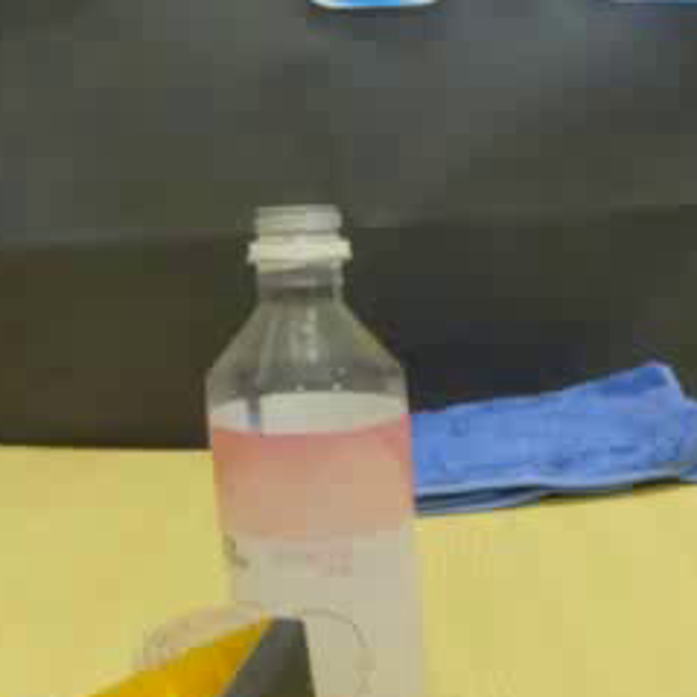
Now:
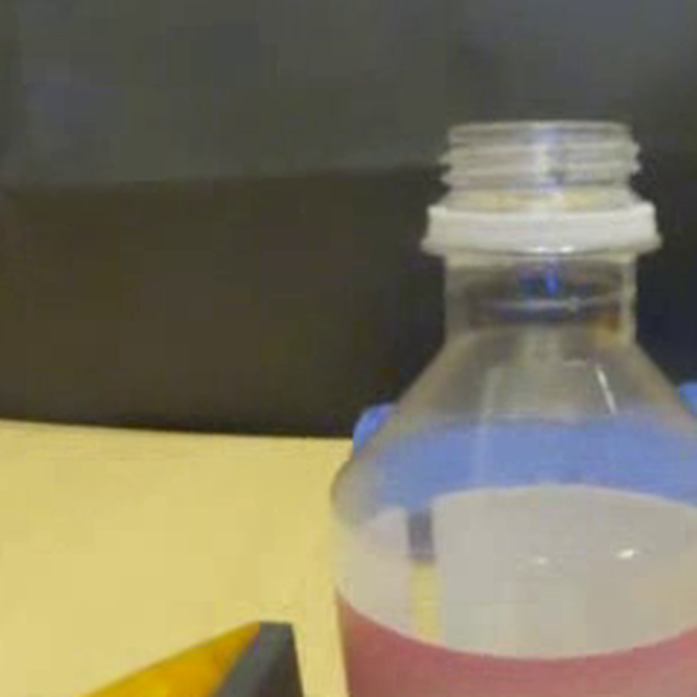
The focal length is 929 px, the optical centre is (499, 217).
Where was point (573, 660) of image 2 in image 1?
[297, 441]
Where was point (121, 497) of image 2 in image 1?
[46, 493]
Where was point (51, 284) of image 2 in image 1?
out of view
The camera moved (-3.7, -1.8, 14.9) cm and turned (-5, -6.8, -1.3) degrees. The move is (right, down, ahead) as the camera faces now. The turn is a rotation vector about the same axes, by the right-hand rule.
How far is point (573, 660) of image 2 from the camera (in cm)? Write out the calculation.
In image 1: (297, 441)
Lens distortion: too large to triangulate
Depth ≈ 11.0 cm
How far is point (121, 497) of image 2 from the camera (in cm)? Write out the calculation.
In image 1: (46, 493)
Lens distortion: too large to triangulate
Depth ≈ 47.5 cm
